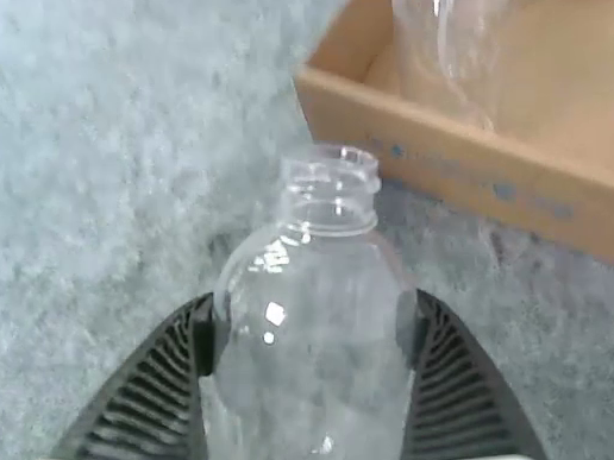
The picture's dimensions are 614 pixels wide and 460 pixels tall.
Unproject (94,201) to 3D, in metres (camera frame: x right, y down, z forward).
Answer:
(-0.113, -0.015, 0.295)

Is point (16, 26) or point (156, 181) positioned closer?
point (156, 181)

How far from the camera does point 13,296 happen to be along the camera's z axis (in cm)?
28.8

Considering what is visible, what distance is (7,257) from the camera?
29.9cm

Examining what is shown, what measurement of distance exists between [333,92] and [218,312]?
0.131m

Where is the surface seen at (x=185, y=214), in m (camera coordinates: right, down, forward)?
(-0.062, -0.008, 0.276)

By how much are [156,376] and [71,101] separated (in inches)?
11.13

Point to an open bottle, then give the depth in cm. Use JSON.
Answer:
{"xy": [304, 336], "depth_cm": 12.1}

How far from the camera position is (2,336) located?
0.278 metres

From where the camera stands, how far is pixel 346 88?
22.3 centimetres

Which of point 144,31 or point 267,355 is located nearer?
point 267,355

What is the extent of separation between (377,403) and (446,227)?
13.9 cm

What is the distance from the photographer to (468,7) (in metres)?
0.176

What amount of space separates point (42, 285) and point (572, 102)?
0.935 feet

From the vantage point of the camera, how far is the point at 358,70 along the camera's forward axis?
28.4cm

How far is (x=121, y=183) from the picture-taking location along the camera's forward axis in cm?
29.6

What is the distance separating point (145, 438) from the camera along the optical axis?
0.283 feet

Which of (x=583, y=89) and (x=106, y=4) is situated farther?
(x=106, y=4)
